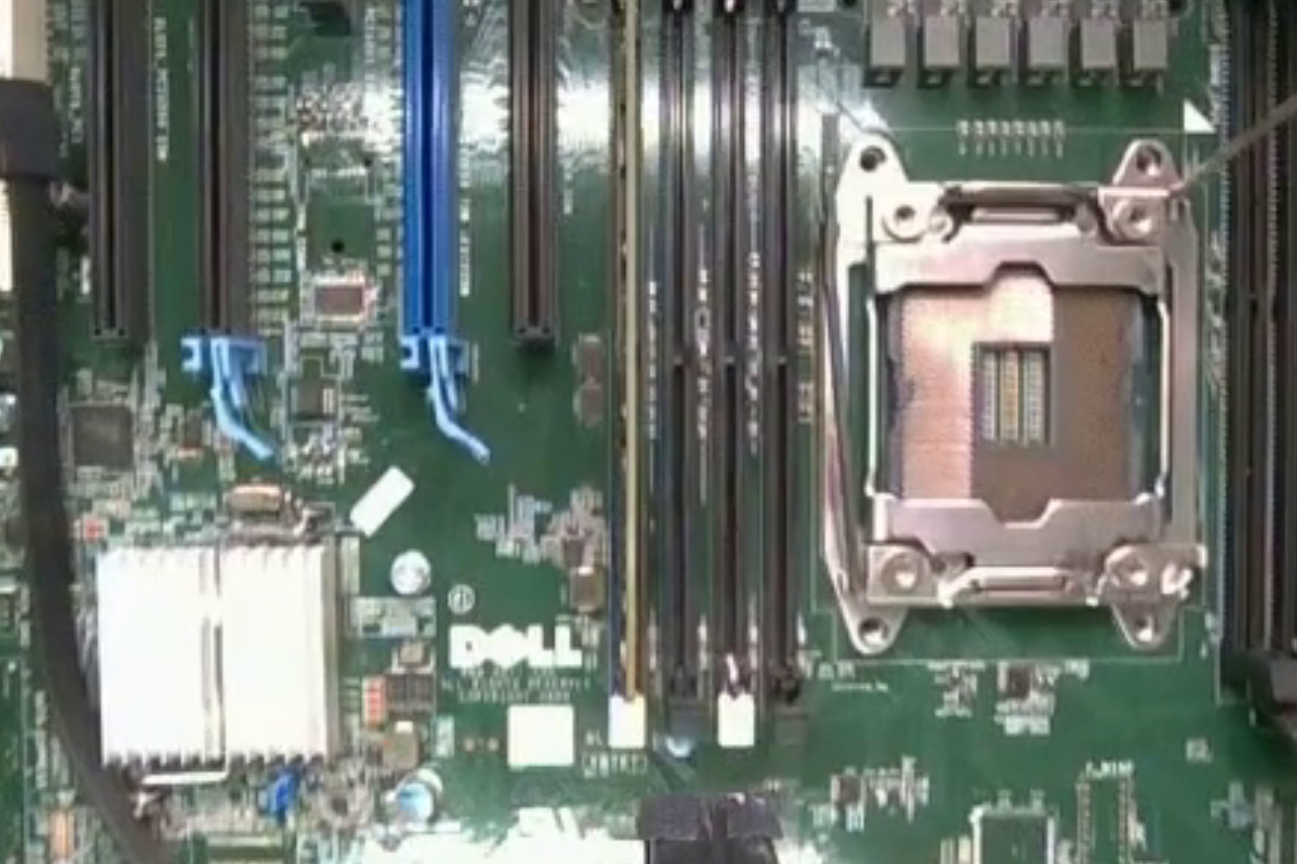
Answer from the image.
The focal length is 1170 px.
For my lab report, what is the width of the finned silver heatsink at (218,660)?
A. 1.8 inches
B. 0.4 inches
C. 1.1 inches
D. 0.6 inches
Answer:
A. 1.8 inches
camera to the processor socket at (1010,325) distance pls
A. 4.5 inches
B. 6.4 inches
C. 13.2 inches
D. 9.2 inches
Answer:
D. 9.2 inches
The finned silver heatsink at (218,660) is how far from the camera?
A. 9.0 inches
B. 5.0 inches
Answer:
A. 9.0 inches
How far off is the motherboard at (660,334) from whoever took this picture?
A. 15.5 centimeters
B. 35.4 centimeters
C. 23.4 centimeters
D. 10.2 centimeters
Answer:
C. 23.4 centimeters
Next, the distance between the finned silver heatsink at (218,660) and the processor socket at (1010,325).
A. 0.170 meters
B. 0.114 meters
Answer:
A. 0.170 meters
